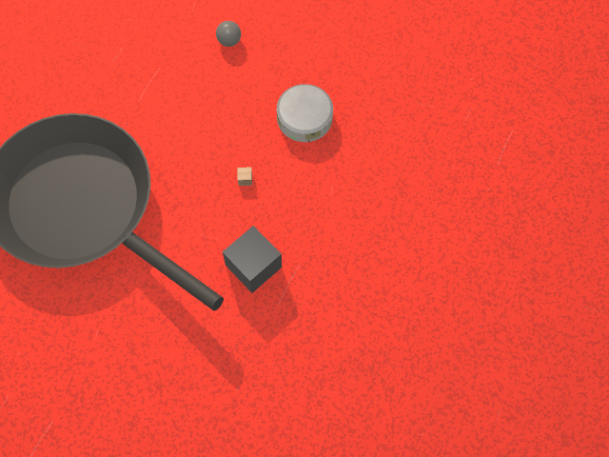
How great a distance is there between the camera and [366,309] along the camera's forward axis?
1145 millimetres

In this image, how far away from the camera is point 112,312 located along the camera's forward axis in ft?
3.738

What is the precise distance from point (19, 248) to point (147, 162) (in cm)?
21.5

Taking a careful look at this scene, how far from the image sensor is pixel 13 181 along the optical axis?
120.5 cm

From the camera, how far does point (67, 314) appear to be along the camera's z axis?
1137 millimetres

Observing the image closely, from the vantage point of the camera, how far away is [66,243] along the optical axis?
1.172 m

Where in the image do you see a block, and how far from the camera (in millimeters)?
(245,176), 1195 millimeters

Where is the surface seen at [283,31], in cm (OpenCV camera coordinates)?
(-3.4, -31.5, 131.2)

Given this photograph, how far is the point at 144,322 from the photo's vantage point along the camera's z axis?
3.723 ft

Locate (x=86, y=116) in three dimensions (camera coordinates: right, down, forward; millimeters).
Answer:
(-321, -164, 1202)

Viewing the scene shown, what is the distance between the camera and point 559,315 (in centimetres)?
114.5

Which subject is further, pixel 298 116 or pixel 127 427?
pixel 298 116

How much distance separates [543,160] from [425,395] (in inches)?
15.93

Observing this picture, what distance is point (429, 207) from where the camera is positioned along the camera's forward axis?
3.948ft

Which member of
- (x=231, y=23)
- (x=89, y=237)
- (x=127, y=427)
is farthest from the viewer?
(x=231, y=23)

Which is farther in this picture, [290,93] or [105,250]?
[290,93]

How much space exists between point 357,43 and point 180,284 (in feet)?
1.624

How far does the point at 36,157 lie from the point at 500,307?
28.10 inches

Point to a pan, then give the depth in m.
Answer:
[79, 197], 1.198 m
